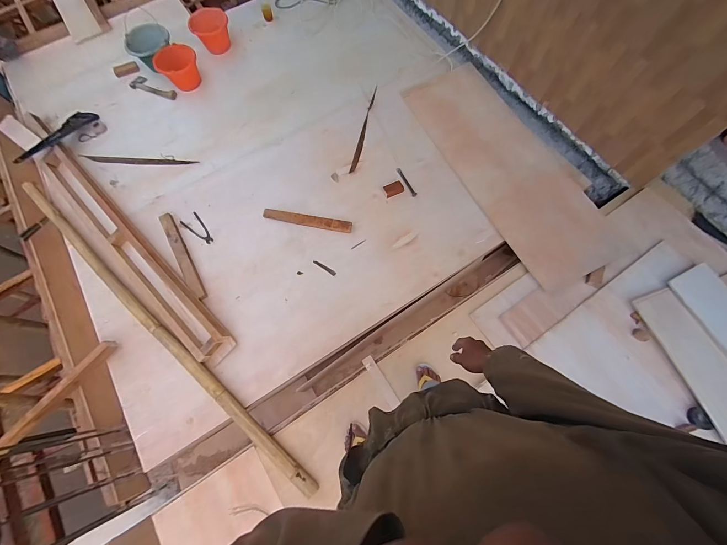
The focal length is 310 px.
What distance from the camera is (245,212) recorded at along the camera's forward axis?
5.707ft

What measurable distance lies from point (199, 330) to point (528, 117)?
2.22 metres

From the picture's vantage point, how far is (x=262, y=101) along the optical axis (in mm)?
2090

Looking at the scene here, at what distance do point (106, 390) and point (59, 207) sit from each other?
1085 millimetres

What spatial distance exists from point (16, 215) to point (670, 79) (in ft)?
11.02

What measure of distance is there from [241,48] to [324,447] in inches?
102.50

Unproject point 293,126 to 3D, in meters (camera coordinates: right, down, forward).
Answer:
(-0.441, -0.922, 1.942)

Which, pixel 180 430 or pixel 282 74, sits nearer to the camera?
pixel 180 430

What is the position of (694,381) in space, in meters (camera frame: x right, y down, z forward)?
(1.522, 0.503, 1.412)

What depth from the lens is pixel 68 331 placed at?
1.62 m

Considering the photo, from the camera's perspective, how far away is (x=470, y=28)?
183.0 centimetres

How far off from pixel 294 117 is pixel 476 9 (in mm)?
1215

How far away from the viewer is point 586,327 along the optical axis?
1.56 meters

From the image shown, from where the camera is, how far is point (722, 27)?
951mm

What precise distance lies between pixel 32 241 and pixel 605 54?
10.102 ft

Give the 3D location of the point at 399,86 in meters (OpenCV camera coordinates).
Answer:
(0.236, -1.217, 2.008)

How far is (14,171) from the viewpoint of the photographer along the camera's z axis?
6.302 ft

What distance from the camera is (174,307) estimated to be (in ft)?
4.94

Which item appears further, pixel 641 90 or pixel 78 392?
pixel 78 392

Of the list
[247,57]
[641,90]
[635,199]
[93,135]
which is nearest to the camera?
[641,90]

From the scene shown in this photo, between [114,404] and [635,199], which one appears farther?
[635,199]

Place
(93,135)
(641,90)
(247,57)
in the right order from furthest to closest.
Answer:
(247,57) > (93,135) > (641,90)

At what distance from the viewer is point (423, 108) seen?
6.699 feet
